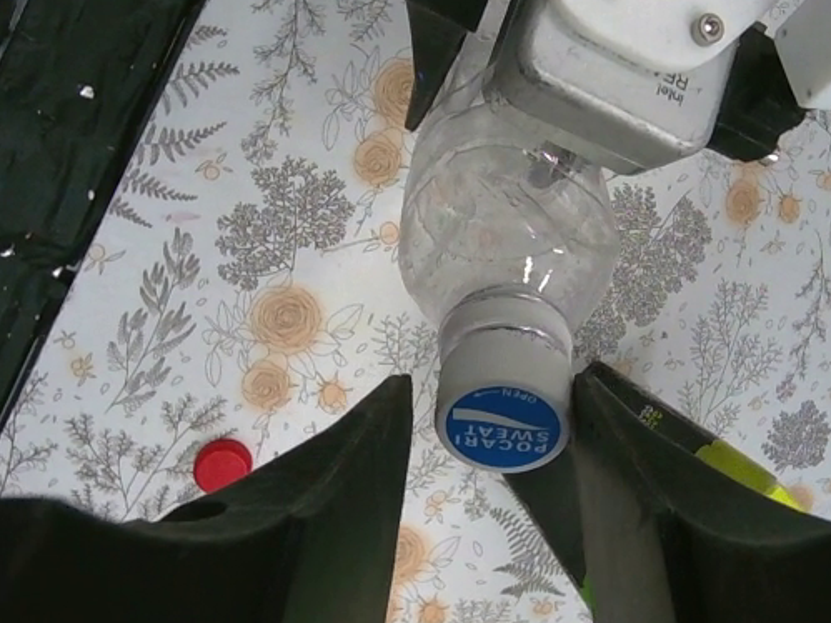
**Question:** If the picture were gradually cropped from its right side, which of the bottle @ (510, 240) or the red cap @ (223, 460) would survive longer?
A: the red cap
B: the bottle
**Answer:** A

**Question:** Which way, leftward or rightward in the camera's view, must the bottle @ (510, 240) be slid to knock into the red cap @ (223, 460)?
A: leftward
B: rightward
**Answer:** A

